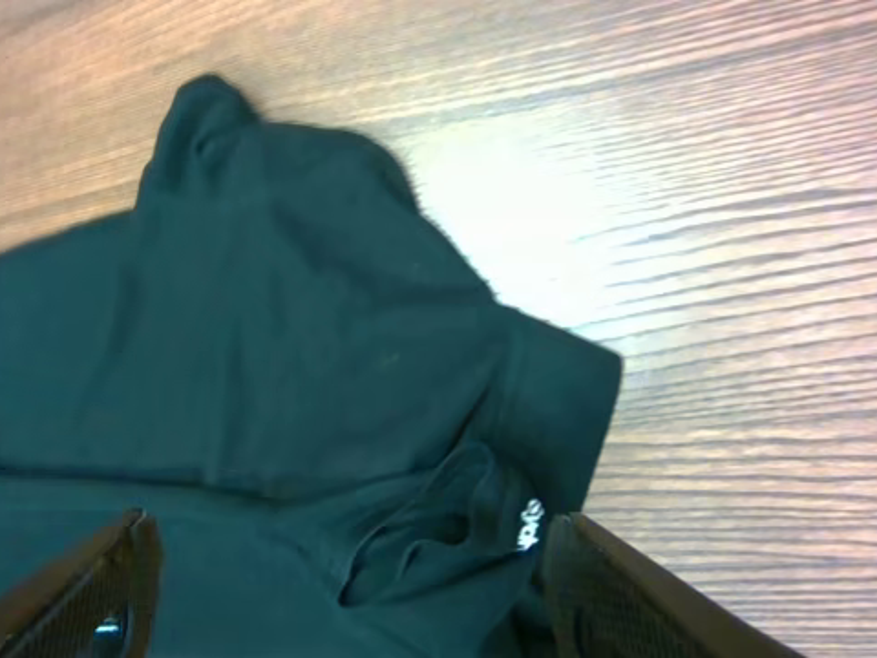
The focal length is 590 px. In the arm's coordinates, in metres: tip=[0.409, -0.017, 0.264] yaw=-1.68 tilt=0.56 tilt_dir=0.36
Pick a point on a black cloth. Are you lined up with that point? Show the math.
Black cloth: pixel (240, 362)
Going straight down, the gripper lands at: (473, 417)
Offset right in the image: about -0.154 m
Offset up in the image: about 0.030 m
Image right, in the arm's axes = (cos(yaw), sin(yaw)) = (cos(-1.68), sin(-1.68)) = (-0.109, -0.994)
Image up, in the arm's axes = (-sin(yaw), cos(yaw)) = (0.994, -0.109)
Move = offset right * image right + offset up * image up = -0.154 * (-0.109, -0.994) + 0.030 * (0.994, -0.109) = (0.047, 0.150) m
New position = tip + move = (0.409, -0.017) + (0.047, 0.150) = (0.456, 0.133) m
Length of the move = sqrt(0.047^2 + 0.150^2) = 0.157 m
Lined up (within 0.02 m)? 0.157 >= 0.02, so no
